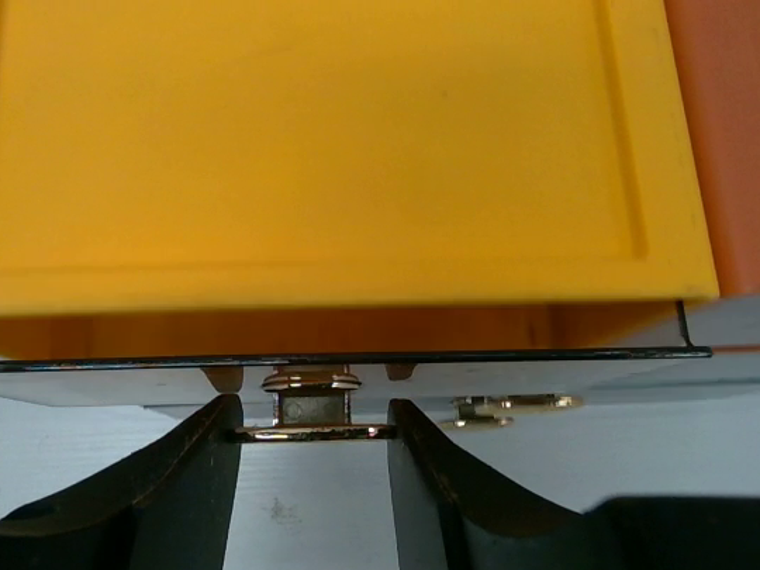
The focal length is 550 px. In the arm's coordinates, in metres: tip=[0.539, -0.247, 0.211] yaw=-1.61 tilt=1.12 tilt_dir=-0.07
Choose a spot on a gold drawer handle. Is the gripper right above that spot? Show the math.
Gold drawer handle: pixel (310, 411)
Going straight down, the gripper lands at: (314, 409)
Error right in the picture ≈ -0.001 m
Error up in the picture ≈ -0.001 m
Picture right, in the arm's axes = (cos(yaw), sin(yaw)) = (cos(-1.61), sin(-1.61)) = (-0.039, -0.999)
Picture up, in the arm's axes = (-sin(yaw), cos(yaw)) = (0.999, -0.039)
Move = error right × picture right + error up × picture up = -0.001 × (-0.039, -0.999) + (-0.001) × (0.999, -0.039) = (-0.001, 0.001) m
Goal = tip + move = (0.539, -0.247) + (-0.001, 0.001) = (0.538, -0.246) m
Length of the move = √((-0.001)² + 0.001²) = 0.001 m
Lined up (within 0.02 m)? 0.001 < 0.02, so yes
